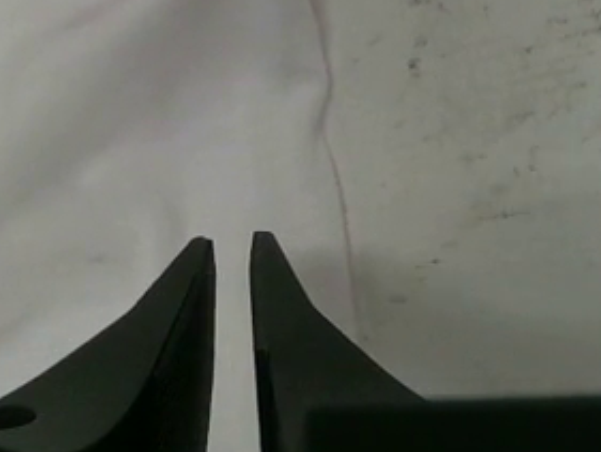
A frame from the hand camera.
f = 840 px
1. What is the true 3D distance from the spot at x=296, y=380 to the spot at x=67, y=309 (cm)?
Around 15.8 cm.
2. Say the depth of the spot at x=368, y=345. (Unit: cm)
I'd say 18.6 cm.
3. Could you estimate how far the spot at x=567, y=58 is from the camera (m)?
Estimated at 0.154 m.
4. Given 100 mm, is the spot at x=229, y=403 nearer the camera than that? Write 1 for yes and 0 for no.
0
